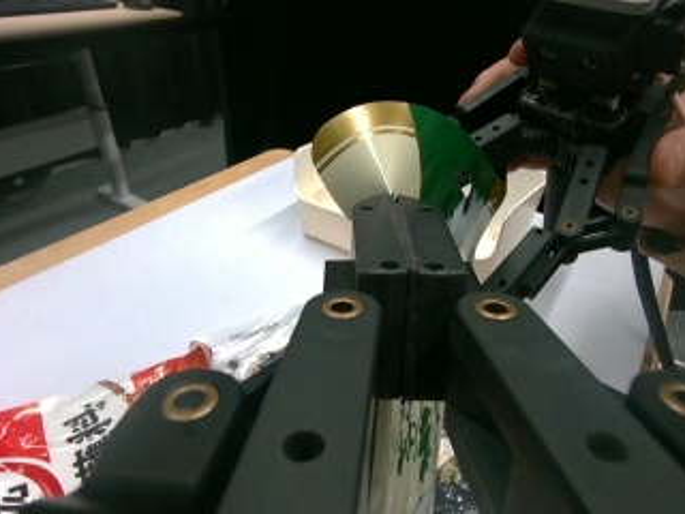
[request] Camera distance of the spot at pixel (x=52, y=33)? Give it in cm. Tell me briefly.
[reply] The depth is 116.4 cm.
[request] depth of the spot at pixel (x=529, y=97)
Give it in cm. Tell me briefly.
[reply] 21.2 cm.
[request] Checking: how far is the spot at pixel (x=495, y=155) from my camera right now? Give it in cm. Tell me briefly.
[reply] That's 21.6 cm.
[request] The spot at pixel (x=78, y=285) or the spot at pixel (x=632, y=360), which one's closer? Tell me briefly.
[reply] I'd say the spot at pixel (x=632, y=360).
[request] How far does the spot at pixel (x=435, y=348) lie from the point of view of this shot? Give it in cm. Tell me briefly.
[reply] The depth is 8.5 cm.
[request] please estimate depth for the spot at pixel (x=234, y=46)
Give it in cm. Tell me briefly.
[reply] That's 148.5 cm.
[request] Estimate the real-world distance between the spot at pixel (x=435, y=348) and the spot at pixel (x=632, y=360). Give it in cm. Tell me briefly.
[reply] Looks like 36.8 cm.
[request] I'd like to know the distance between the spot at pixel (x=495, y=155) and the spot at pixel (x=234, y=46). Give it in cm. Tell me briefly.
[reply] They're about 147.2 cm apart.
